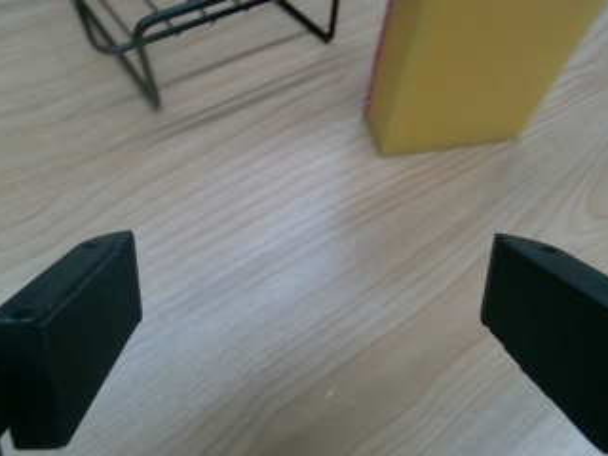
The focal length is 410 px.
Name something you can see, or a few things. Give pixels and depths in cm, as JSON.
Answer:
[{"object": "sponge", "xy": [477, 71], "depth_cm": 16.1}]

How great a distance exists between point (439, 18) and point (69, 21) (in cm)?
21.7

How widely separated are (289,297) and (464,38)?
0.110 meters

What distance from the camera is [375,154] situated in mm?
193

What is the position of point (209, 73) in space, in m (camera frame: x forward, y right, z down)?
(0.217, -0.051, -0.083)

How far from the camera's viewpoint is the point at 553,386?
76 millimetres

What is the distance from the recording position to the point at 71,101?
0.653 feet

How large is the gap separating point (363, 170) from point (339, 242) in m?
0.040

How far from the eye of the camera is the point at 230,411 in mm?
128

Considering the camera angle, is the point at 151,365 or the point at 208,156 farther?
the point at 208,156

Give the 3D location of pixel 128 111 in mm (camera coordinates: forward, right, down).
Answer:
(198, -87, -58)

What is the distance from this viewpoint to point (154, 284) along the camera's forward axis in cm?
14.9

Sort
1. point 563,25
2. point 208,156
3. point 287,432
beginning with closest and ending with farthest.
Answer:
point 287,432
point 563,25
point 208,156

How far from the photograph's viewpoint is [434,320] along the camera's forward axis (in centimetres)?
15.1

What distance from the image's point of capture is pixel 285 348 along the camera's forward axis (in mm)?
141

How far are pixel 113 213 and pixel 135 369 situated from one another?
2.60 inches

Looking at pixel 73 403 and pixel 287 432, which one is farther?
pixel 287 432

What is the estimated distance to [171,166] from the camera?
0.181 meters
